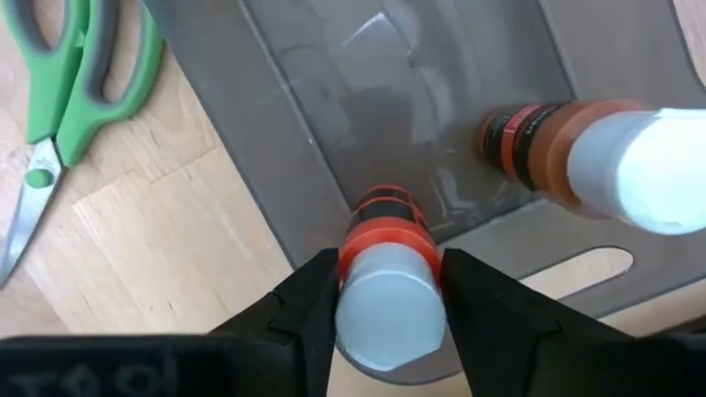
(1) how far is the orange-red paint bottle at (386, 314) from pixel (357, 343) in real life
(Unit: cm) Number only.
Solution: 1.0
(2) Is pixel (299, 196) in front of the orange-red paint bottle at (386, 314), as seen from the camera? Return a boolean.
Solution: False
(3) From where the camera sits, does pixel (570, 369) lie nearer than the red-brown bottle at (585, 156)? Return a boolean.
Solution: True
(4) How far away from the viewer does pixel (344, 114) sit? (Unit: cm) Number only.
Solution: 17.1
